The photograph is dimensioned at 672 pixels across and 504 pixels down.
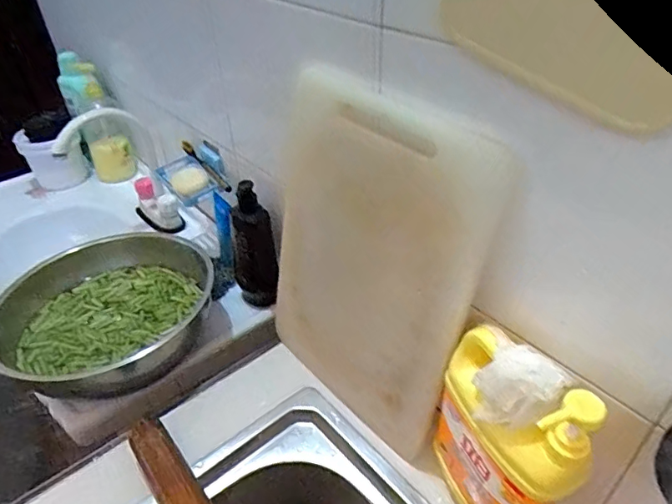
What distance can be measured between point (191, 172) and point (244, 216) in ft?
0.509

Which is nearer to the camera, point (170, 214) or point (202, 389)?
point (202, 389)

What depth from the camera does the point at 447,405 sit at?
0.525 metres

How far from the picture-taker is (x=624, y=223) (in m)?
0.416

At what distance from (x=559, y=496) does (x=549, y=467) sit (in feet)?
0.125

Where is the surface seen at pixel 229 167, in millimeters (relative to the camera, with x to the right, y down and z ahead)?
(-181, -143, 848)

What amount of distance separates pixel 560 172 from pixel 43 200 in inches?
41.53

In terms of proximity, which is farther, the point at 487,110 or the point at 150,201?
the point at 150,201

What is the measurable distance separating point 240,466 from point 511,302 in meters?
0.388

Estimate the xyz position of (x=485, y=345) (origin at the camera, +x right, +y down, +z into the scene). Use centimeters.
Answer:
(13.3, 8.4, 44.7)

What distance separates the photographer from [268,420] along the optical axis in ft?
2.140

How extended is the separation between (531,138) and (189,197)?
0.583 metres

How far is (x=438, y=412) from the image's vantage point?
562 millimetres

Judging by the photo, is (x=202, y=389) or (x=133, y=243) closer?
(x=202, y=389)

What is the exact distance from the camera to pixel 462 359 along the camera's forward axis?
1.584 feet

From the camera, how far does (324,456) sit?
63.5 centimetres

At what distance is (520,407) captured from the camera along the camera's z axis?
407 mm

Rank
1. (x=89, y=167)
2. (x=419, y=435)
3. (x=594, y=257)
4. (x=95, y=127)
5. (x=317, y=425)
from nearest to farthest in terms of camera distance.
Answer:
(x=594, y=257) → (x=419, y=435) → (x=317, y=425) → (x=95, y=127) → (x=89, y=167)

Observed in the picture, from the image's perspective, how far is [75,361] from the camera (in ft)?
2.373

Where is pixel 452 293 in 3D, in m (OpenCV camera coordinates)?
(0.111, 0.040, 0.480)

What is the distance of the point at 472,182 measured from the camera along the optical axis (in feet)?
1.385

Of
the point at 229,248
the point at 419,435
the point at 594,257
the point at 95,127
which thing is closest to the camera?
the point at 594,257

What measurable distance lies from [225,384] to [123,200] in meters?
0.548
